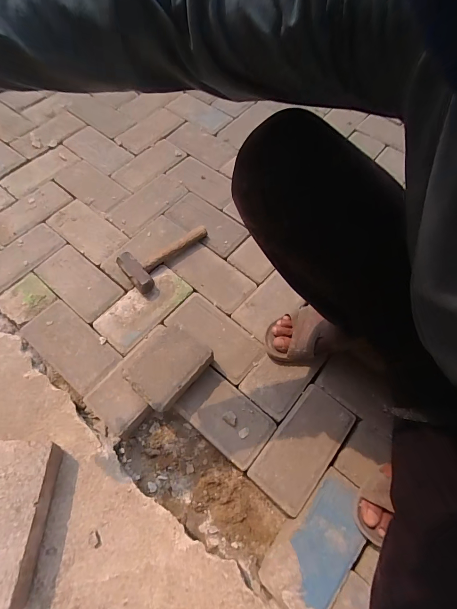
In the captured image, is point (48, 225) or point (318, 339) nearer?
point (318, 339)

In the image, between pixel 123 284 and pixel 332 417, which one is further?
pixel 123 284

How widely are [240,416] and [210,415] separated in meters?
0.054

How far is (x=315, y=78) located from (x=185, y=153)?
0.725 m

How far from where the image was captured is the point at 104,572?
1.525ft

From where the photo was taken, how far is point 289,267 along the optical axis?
0.455 metres

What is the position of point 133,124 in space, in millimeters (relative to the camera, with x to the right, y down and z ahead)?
(-270, -511, 894)

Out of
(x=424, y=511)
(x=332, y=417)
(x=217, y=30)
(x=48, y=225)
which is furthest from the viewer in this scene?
(x=48, y=225)

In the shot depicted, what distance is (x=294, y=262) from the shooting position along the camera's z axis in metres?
0.453

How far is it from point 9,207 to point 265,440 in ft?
2.660

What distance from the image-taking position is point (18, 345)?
2.087 feet

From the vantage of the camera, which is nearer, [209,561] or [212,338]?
[209,561]

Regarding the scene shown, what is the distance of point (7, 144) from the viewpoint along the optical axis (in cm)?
85.9

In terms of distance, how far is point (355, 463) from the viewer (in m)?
0.557

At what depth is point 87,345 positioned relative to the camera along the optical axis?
2.076 feet

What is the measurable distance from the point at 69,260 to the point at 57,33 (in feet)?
1.795

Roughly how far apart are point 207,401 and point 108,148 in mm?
737

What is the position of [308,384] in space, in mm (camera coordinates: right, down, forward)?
(157, 157, 617)

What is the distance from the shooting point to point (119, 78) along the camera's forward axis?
0.276 meters

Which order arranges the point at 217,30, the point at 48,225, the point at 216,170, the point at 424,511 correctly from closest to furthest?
the point at 217,30, the point at 424,511, the point at 48,225, the point at 216,170

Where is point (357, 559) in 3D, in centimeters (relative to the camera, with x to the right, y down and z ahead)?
(20.5, 40.5, 49.9)

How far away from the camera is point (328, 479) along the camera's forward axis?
21.51 inches

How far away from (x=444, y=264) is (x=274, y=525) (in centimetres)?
52.3
